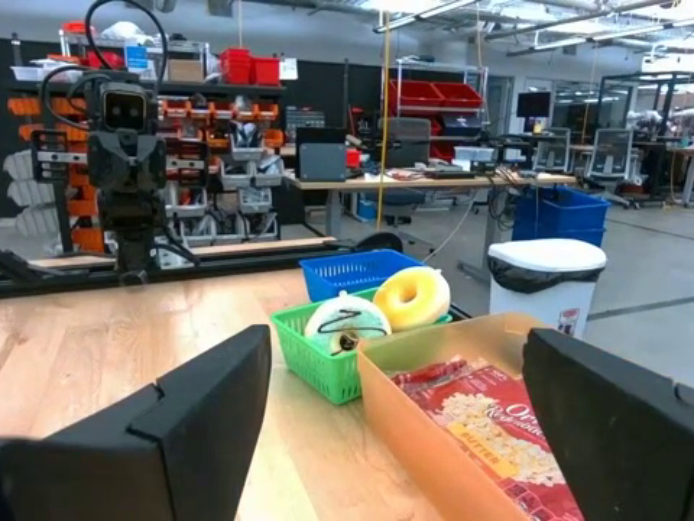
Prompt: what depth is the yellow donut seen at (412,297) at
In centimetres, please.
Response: 48.3 cm.

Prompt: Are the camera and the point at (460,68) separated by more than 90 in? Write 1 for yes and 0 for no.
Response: 1

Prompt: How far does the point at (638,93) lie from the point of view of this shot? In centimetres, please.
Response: 544.8 cm.

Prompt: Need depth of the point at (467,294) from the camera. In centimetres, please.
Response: 297.9 cm.

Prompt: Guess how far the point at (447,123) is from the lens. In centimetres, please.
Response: 497.8 cm.

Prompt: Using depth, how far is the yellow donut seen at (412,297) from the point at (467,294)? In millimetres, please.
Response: 2598 mm.

